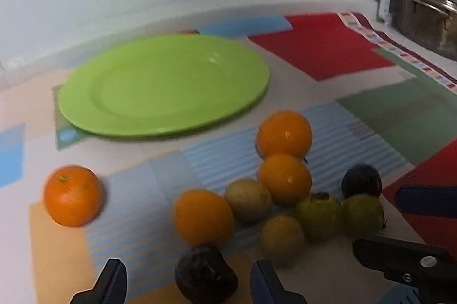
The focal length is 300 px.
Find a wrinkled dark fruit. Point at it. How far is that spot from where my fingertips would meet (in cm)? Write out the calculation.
Where the fingertips would meet: at (187, 268), depth ≈ 13.1 cm
Wrinkled dark fruit: at (206, 276), depth ≈ 13.3 cm
Forward = object depth - fingertip depth = 13.3 - 13.1 = 0.2 cm
Right of the fingertips ≈ 0.8 cm
Down from the fingertips ≈ 0.4 cm
Distance = sqrt(forward^2 + right^2 + down^2) = sqrt(0.2^2 + 0.8^2 + 0.4^2) = 0.9 cm
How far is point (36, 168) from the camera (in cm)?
23.1
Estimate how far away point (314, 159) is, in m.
0.21
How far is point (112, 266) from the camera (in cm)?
10.8
